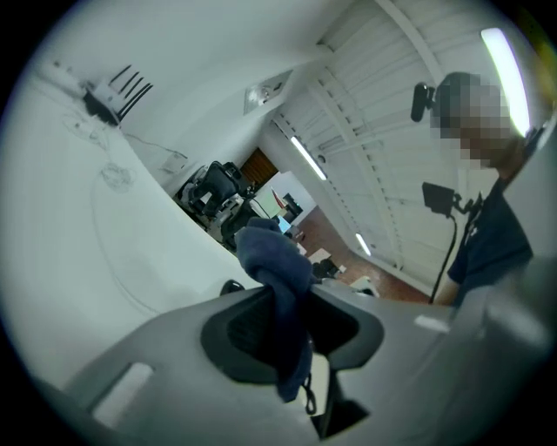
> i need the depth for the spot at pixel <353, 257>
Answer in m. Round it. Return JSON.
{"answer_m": 4.99}
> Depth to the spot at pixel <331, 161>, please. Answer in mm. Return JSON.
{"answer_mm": 2835}
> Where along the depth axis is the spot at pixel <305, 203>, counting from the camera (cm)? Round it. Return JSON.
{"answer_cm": 579}
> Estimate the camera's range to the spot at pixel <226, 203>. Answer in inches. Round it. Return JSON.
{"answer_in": 79}
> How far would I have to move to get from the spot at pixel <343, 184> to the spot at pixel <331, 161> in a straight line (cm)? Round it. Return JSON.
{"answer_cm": 69}
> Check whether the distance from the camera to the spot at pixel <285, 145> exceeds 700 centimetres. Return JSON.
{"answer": false}
